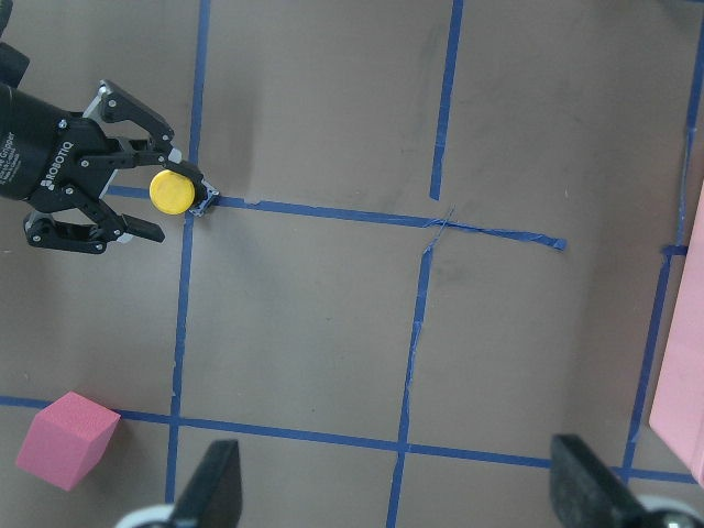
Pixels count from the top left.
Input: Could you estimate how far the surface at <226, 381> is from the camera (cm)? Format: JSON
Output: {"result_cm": 54}
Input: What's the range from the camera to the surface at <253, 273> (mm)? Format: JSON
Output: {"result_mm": 521}
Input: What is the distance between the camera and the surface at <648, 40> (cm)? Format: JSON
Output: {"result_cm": 48}
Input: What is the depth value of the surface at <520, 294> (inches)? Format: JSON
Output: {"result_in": 20}
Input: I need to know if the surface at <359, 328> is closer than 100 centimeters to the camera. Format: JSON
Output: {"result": true}
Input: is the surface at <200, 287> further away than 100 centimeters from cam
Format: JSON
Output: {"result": false}
